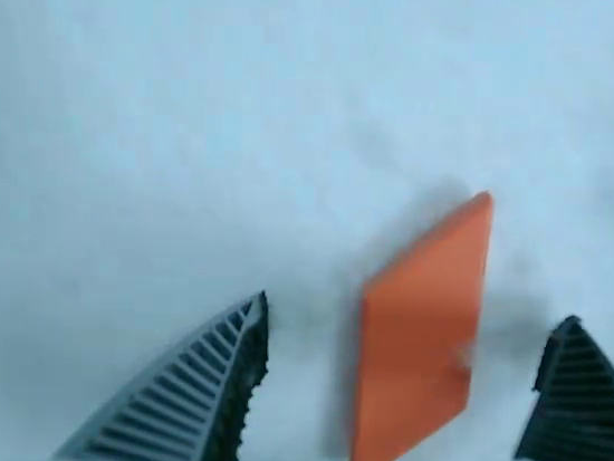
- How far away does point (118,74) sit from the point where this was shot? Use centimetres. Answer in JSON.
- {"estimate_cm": 10.7}
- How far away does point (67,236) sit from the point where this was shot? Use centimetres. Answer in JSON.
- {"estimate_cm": 11.5}
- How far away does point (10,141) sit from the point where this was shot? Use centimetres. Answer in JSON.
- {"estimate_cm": 11.1}
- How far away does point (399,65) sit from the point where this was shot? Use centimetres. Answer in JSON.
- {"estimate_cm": 10.6}
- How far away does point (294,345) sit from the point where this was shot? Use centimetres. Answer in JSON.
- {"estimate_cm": 12.0}
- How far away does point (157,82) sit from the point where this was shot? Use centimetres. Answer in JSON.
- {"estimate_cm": 10.8}
